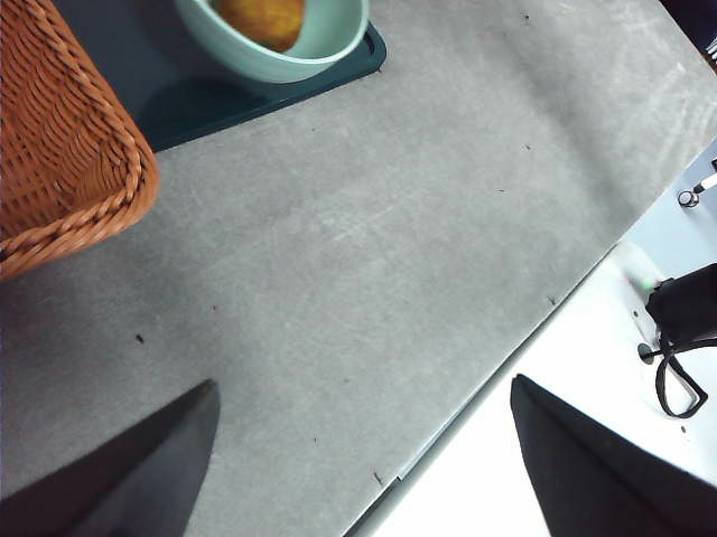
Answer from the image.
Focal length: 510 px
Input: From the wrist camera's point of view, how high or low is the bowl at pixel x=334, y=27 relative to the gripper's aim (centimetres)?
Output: up 10.4 cm
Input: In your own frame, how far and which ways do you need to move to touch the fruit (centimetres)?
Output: left 6.4 cm, up 10.5 cm, forward 26.3 cm
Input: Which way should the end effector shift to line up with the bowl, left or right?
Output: left
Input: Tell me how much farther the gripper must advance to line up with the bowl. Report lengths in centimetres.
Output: 28.4 cm
